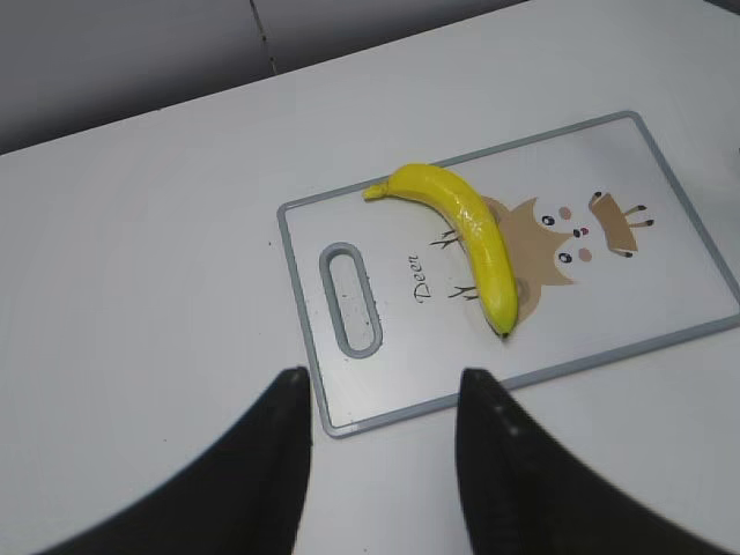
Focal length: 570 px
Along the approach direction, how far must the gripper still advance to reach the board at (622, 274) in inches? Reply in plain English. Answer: Approx. 13.8 inches.
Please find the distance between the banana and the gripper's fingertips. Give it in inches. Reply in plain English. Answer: That's about 15.7 inches.
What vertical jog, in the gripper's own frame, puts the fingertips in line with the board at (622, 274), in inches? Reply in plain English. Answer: The gripper should go 4.2 inches down.
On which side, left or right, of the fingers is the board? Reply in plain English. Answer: That's right.
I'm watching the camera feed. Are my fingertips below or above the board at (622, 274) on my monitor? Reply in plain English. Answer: In the photo, the fingertips are below the board at (622, 274).
